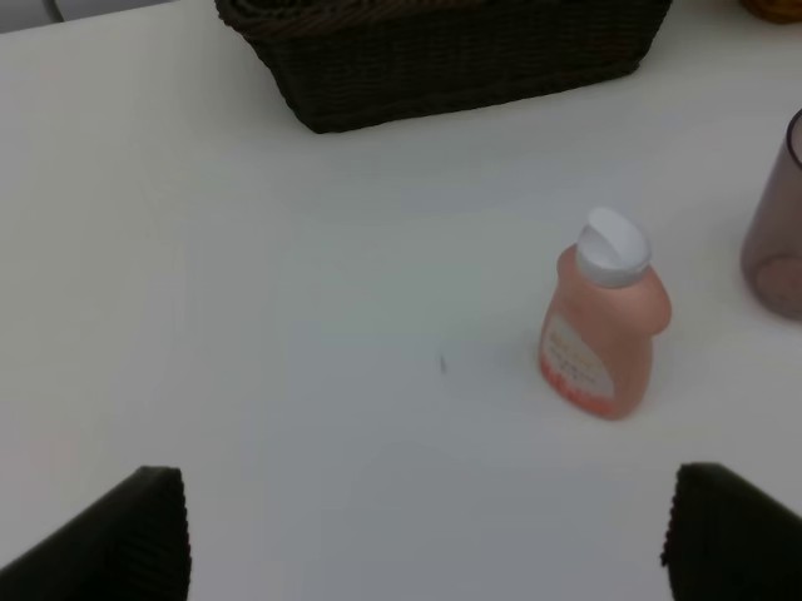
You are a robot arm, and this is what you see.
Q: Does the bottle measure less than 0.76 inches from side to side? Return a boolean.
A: false
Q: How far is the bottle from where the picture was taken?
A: about 12.5 inches
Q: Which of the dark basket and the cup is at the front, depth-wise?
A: the cup
